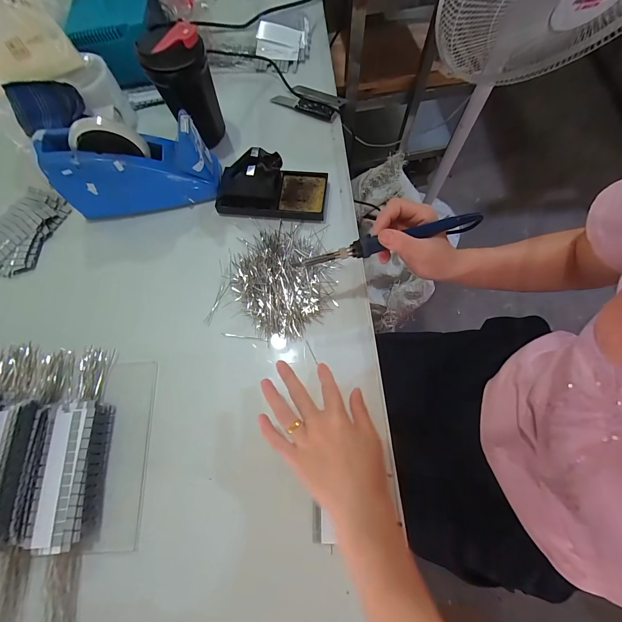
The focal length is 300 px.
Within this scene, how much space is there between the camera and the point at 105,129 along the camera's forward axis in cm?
36.9

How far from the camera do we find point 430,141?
1.328 metres

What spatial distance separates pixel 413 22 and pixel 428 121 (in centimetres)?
33.5

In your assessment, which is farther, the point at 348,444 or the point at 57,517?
the point at 57,517

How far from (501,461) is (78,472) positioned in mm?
484

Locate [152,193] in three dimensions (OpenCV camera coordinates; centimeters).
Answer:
(-23.0, -17.0, 43.9)

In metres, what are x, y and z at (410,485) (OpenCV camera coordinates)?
(0.142, 0.248, 0.433)

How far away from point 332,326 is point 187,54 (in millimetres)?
379

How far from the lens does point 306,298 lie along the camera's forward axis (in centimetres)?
40.1

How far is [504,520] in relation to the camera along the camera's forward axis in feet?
1.225

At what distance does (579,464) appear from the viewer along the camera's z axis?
0.256 meters

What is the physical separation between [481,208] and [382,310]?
1045 millimetres

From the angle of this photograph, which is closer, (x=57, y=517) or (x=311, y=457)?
(x=311, y=457)

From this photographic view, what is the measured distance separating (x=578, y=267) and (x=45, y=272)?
722 mm

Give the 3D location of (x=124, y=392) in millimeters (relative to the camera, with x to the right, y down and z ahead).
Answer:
(-233, 102, 380)

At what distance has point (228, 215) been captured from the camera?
17.95 inches

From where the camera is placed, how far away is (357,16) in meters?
0.920

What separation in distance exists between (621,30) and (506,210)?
0.993 metres

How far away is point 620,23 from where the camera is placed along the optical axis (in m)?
0.579

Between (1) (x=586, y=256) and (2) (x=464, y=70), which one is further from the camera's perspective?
(2) (x=464, y=70)

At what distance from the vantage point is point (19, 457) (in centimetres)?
32.2

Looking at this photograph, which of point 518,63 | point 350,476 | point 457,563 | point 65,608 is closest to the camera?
point 350,476

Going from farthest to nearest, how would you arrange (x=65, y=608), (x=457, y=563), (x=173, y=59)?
(x=457, y=563), (x=173, y=59), (x=65, y=608)
